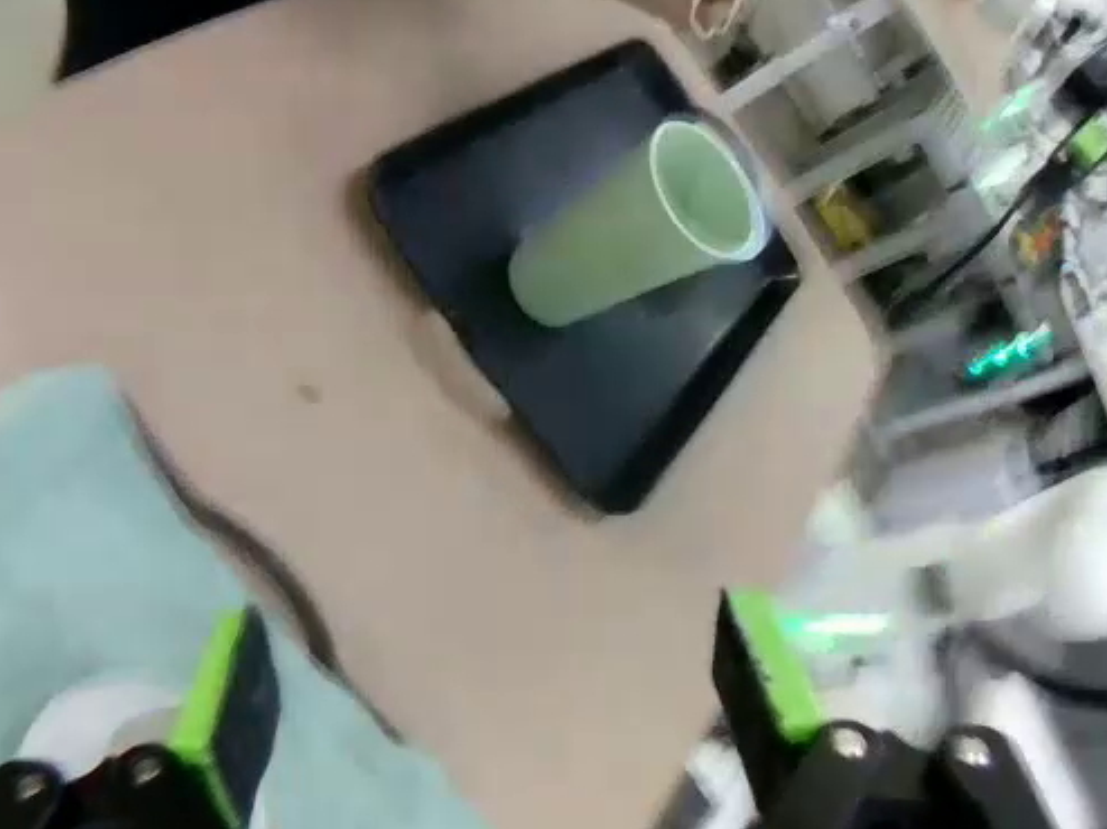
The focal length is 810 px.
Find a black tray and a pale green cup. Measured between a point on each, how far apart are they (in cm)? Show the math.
Black tray: pixel (610, 390), depth: about 59.0 cm
Pale green cup: pixel (606, 256), depth: about 47.6 cm
Offset in the image plane: about 8.1 cm
Depth offset = 59.0 - 47.6 = 11.4 cm
Total distance = sqrt(offset in the image plane^2 + depth offset^2) = sqrt(8.1^2 + 11.4^2) = 14.0 cm
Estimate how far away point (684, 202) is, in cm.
50.9
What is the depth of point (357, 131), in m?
0.520
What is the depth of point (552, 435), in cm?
54.2
